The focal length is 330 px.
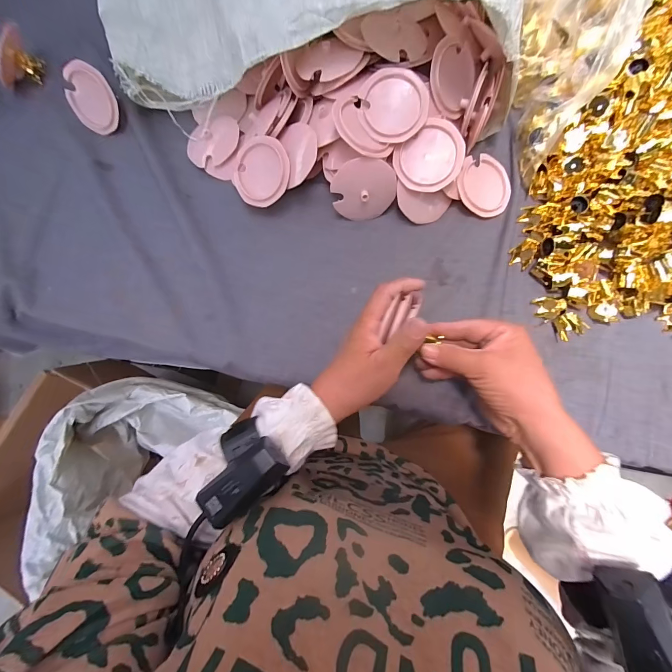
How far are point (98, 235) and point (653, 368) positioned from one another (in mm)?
689

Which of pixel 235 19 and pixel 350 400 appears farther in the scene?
pixel 235 19

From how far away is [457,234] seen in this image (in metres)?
0.396

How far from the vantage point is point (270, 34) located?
1.108 ft

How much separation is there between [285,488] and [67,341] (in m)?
0.390

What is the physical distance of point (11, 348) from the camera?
463mm

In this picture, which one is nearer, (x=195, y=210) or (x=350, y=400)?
(x=350, y=400)

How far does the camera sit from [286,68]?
0.355 m

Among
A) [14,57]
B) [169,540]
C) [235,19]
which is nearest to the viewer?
[169,540]

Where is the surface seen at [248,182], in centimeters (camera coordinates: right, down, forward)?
(-10.6, -18.6, 39.5)

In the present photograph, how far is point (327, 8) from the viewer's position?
31.8cm

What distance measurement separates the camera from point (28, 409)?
71.7 cm

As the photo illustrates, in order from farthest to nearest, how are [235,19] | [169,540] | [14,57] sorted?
1. [14,57]
2. [235,19]
3. [169,540]

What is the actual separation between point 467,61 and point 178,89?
0.353 m

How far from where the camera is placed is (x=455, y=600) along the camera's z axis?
0.702 ft

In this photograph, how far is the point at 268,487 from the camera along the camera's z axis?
0.854 ft

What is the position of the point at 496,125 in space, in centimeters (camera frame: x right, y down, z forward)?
(19.7, -25.9, 40.1)

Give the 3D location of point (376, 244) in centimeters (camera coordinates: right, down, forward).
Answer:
(4.9, -11.1, 39.7)

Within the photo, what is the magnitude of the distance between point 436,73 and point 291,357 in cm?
34.9

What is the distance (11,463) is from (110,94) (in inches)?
31.05

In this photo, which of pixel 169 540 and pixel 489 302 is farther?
pixel 489 302

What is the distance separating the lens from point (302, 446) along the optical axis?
0.925 ft

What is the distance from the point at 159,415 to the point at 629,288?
0.764 m
